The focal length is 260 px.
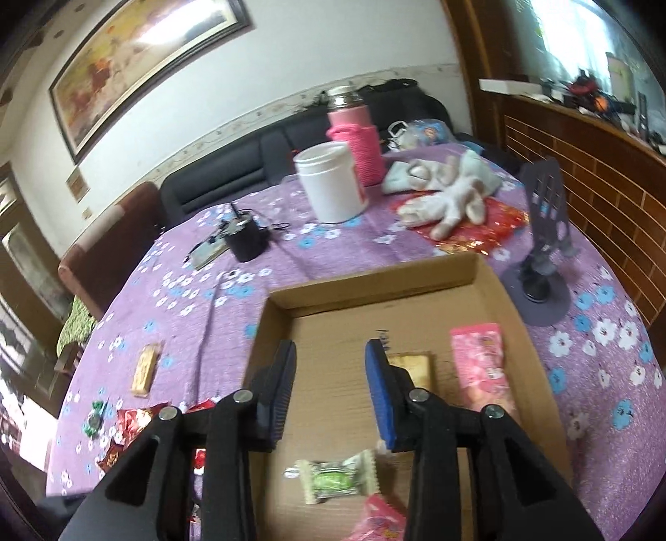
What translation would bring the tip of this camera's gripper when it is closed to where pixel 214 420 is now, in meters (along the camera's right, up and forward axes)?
(-0.036, -0.006, -0.066)

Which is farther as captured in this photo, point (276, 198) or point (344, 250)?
point (276, 198)

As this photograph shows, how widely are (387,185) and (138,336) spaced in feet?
1.583

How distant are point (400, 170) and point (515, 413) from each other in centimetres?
35.4

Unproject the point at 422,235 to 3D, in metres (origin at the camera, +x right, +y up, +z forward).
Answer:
(0.110, 0.053, 0.292)

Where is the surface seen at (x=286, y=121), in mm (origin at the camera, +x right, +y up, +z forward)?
(-256, 898, 1240)

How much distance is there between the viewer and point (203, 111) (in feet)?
4.100

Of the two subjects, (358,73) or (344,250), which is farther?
(358,73)

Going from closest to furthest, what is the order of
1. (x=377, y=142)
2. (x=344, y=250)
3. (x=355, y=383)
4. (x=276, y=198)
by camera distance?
1. (x=355, y=383)
2. (x=344, y=250)
3. (x=377, y=142)
4. (x=276, y=198)

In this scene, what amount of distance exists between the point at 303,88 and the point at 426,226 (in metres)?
1.442

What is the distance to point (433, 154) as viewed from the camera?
45.1cm

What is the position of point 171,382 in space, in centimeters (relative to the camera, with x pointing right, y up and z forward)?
(-19.3, -12.3, 24.7)

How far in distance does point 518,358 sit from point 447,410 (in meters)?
0.122

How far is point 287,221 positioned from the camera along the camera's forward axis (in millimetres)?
423

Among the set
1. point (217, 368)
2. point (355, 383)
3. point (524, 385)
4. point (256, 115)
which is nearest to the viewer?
point (524, 385)

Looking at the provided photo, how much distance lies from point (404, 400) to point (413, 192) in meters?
0.347

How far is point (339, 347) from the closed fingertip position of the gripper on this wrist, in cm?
9.4

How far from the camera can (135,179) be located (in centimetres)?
148.2

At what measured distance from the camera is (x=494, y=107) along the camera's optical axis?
852 millimetres

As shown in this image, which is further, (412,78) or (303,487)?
(412,78)

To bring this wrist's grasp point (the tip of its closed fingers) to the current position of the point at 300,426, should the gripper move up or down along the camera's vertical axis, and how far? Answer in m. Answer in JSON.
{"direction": "down", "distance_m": 0.078}

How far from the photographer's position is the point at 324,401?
187 mm

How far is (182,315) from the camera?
1.086ft

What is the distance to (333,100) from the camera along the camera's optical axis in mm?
357

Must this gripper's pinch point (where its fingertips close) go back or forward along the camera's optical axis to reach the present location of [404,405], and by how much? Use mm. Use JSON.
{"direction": "back", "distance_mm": 55}

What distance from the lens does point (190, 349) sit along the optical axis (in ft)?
0.896

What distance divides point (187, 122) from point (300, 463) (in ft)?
6.215
